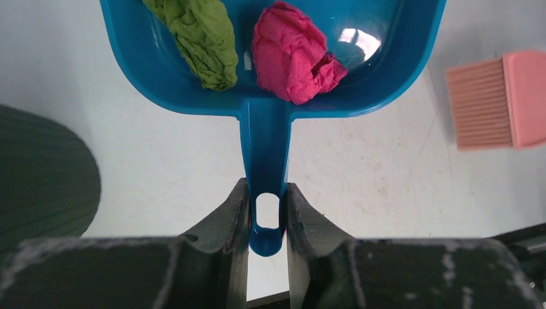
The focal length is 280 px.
camera depth of the magenta scrap @ (293,54) (centimeters): 10
distance from the surface at (170,33) to the blue dustpan @ (145,70) (centimeters): 2
measured depth of the blue dustpan @ (145,70) (centimeters): 11
3D distance between the magenta scrap @ (293,54) and the green scrap @ (202,42) (centimeters): 4
point-to-point distance the surface at (447,86)–the surface at (340,165) (centimeters): 19
